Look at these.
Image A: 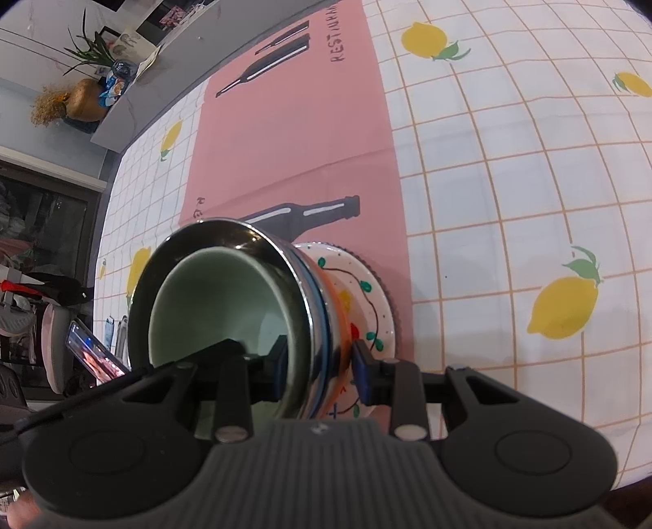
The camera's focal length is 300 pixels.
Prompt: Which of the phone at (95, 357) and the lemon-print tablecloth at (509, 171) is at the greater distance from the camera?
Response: phone

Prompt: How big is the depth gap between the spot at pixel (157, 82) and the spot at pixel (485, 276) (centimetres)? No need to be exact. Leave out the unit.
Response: 116

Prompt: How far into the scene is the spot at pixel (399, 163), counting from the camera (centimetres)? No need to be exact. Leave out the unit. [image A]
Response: 23

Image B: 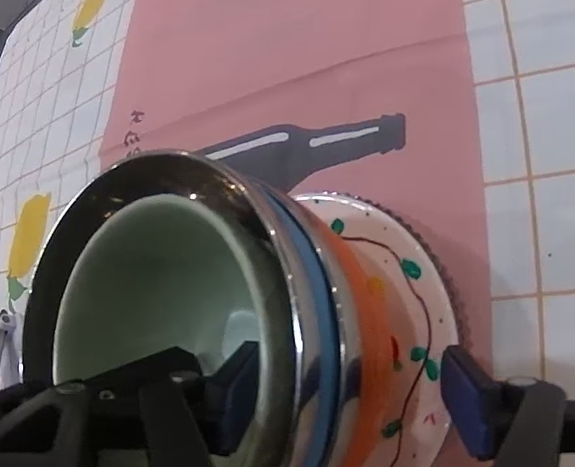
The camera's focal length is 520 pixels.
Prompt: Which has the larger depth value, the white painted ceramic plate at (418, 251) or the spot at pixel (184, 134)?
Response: spot at pixel (184, 134)

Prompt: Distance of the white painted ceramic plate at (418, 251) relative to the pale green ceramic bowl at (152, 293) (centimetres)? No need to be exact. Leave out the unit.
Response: 10

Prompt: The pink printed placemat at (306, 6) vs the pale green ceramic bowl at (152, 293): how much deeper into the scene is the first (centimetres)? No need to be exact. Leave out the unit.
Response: 14

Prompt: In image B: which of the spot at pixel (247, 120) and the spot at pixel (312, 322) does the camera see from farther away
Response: spot at pixel (247, 120)

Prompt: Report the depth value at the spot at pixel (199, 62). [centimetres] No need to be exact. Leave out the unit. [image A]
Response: 127

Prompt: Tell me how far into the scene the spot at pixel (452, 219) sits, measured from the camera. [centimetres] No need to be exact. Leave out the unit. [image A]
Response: 20

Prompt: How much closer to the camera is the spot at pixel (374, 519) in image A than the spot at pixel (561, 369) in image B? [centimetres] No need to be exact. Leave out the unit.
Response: 14

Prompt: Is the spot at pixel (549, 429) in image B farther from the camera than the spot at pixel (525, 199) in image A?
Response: No.

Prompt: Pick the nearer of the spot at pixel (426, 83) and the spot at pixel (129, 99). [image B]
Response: spot at pixel (426, 83)

